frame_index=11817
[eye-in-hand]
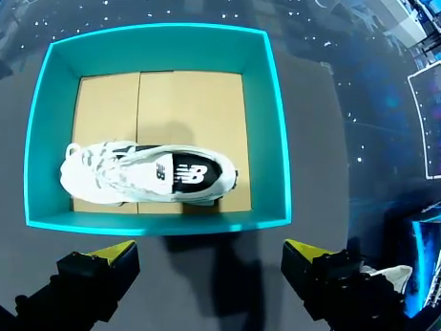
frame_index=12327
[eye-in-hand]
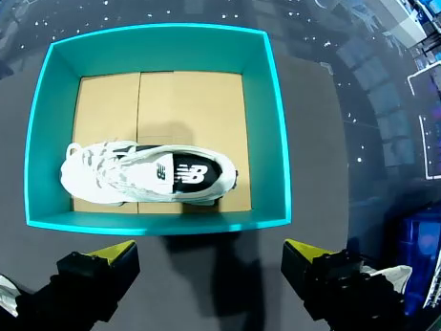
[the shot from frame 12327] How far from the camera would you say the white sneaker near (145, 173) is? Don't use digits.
Twenty-seven centimetres

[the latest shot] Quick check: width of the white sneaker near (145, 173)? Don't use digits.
Eight centimetres

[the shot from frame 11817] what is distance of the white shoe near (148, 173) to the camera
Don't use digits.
Twenty-seven centimetres

